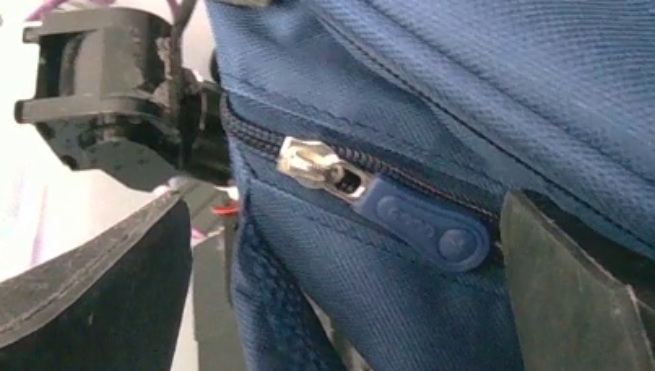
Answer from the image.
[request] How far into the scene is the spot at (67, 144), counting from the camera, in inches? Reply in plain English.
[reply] The spot at (67, 144) sits about 14.7 inches away.
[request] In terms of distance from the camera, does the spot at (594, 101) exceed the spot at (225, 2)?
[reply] nope
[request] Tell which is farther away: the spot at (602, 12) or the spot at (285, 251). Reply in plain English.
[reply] The spot at (285, 251), I'd say.
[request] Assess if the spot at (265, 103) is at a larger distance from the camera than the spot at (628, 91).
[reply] yep
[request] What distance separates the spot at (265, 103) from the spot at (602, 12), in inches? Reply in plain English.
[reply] Around 3.0 inches, point to point.
